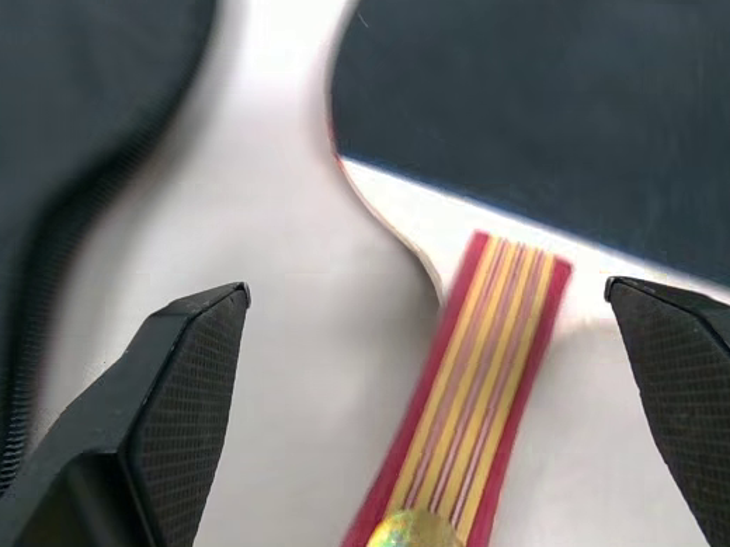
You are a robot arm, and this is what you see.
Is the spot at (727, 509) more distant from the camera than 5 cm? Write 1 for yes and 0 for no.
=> 1
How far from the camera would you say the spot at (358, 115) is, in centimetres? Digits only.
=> 15.9
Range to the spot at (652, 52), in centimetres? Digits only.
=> 16.0
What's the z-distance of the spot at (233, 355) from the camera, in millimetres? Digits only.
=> 97
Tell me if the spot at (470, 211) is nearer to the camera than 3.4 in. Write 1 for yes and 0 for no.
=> 0
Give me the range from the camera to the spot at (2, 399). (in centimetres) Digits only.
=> 14.0
